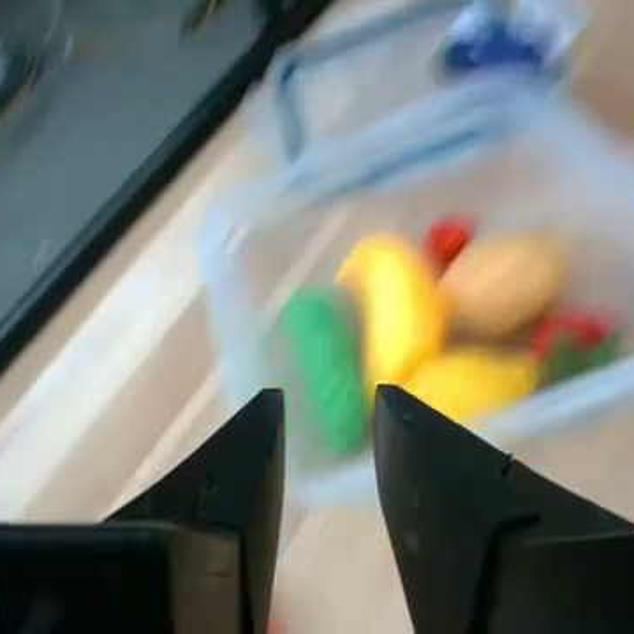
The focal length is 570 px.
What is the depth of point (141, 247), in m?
0.40
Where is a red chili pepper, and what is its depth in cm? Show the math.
Position in the image: (451, 231)
Endpoints: (430, 255), (465, 220)
Size in the image = √((465 - 430)² + (255 - 220)²) = 49 px
True size ≈ 2.4 cm
Depth = focal length × true size / size in the image = 570 × 2.4 / 49 = 27.9 cm
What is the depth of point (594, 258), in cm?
26.8
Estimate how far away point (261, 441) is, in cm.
8.4
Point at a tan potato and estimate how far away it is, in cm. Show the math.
Position in the image: (502, 280)
Endpoints: (453, 304), (566, 255)
Size in the image = √((566 - 453)² + (304 - 255)²) = 123 px
True size ≈ 5.1 cm
Depth = focal length × true size / size in the image = 570 × 5.1 / 123 = 23.6 cm
